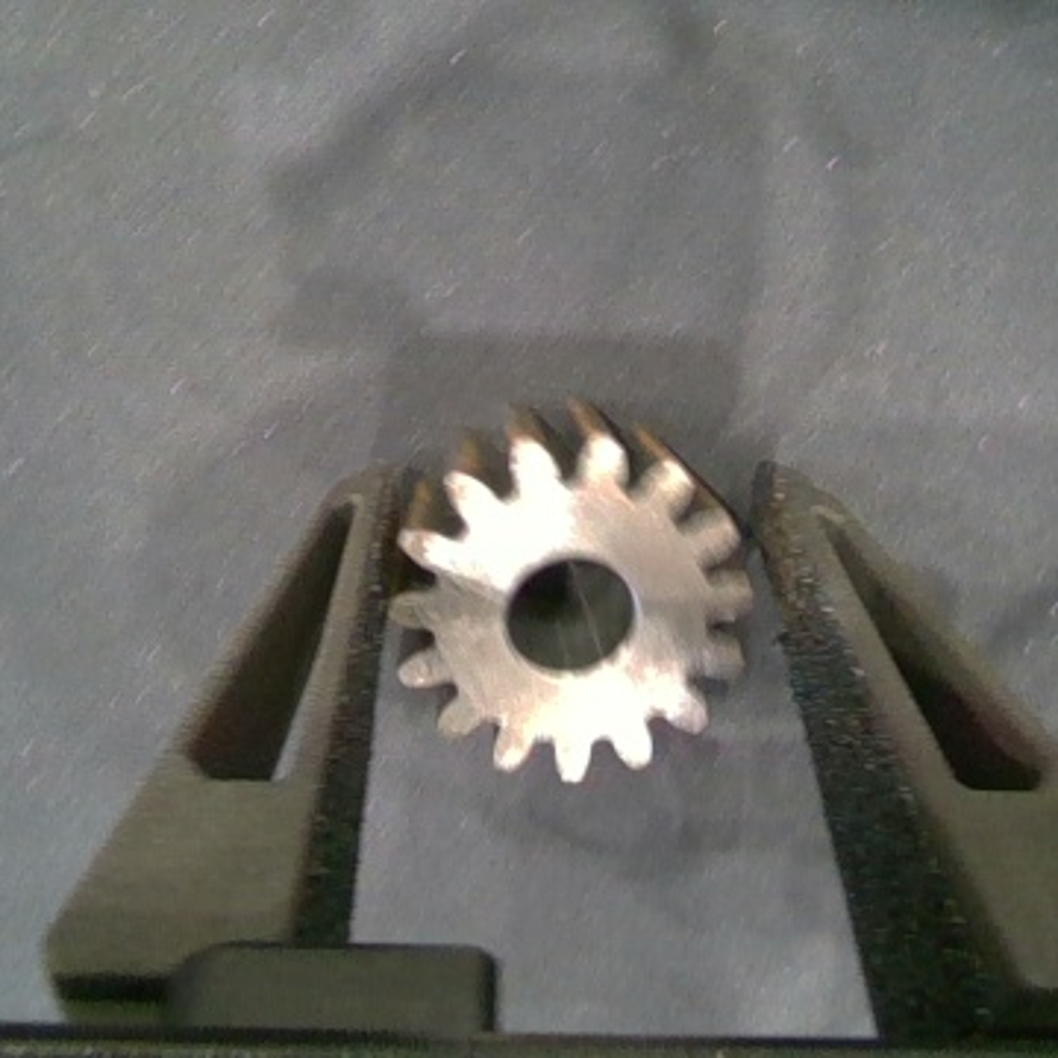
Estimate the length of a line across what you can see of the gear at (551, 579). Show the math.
Physical span ≈ 4.0 cm
Opposite edges: (461, 468), (664, 719)
Apparent span = √((664 - 461)² + (719 - 468)²) = 323 px
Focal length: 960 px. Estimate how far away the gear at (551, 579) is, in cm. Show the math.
Distance = focal length × physical span / apparent span = 960 × 4.0 / 323 = 11.9 cm
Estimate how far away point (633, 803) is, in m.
0.15
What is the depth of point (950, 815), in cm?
7.3
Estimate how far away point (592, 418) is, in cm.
12.1
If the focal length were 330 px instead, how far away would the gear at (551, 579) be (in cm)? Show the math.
Distance = focal length × physical span / apparent span = 330 × 4.0 / 323 = 4.1 cm
